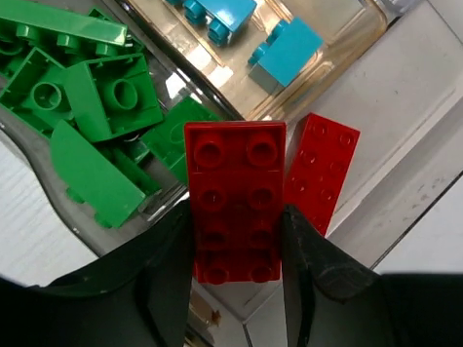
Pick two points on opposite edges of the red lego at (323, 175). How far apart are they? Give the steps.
Physical span ≈ 3.2 cm
Endpoints: (291, 164), (343, 183)
Span in pixels = √((343 - 291)² + (183 - 164)²) = 55 px
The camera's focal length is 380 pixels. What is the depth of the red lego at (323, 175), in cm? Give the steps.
Distance from the camera = focal length × physical span / span in pixels = 380 × 3.2 / 55 = 22.1 cm
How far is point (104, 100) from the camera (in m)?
0.16
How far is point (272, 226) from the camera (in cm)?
13.7
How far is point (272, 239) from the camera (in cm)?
13.6
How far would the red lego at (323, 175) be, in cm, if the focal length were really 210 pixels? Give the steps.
Distance from the camera = focal length × physical span / span in pixels = 210 × 3.2 / 55 = 12.2 cm
